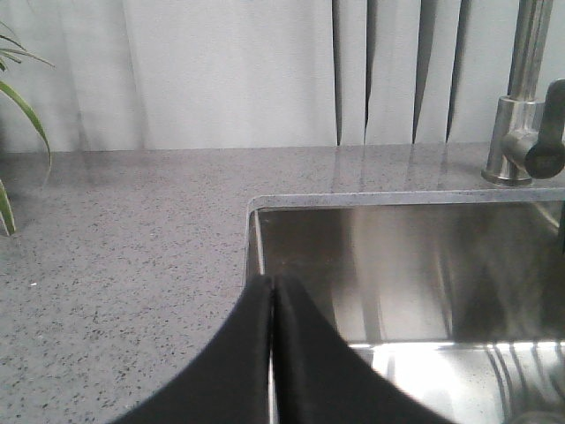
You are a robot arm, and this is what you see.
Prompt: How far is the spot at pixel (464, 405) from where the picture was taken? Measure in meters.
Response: Approx. 0.458 metres.

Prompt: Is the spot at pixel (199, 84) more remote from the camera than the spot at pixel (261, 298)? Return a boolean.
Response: True

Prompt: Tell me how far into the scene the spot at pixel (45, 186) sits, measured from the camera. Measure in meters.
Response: Approx. 0.515 metres.

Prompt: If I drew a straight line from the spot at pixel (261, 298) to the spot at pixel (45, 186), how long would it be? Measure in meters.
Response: Approx. 0.496 metres.

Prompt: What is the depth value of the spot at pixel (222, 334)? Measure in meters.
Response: Approx. 0.083 metres.

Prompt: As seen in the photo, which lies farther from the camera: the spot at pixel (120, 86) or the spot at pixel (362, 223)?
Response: The spot at pixel (120, 86).

